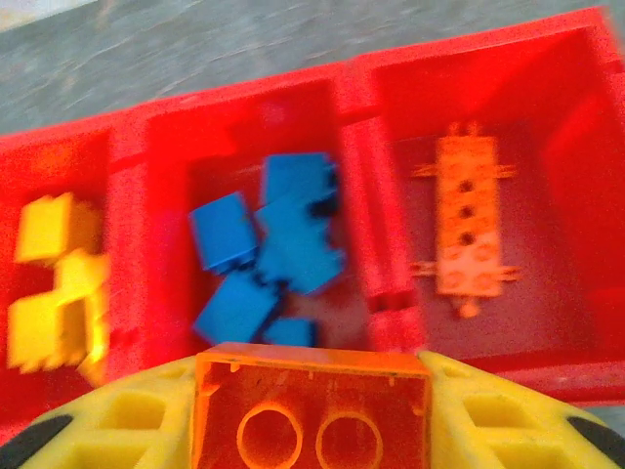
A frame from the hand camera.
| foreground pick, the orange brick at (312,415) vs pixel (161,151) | the orange brick at (312,415) |
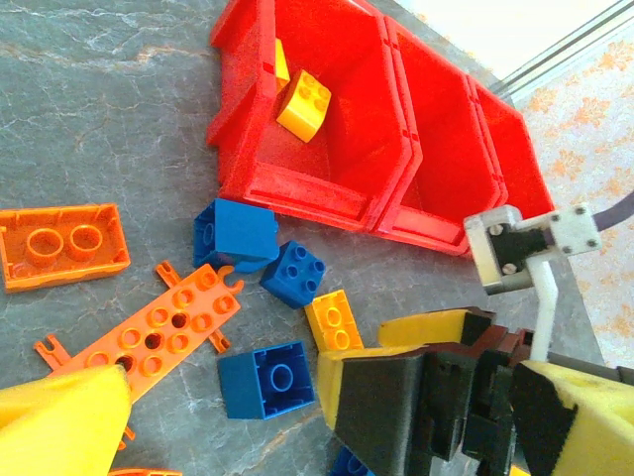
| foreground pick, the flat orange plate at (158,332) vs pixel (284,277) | the flat orange plate at (158,332) |
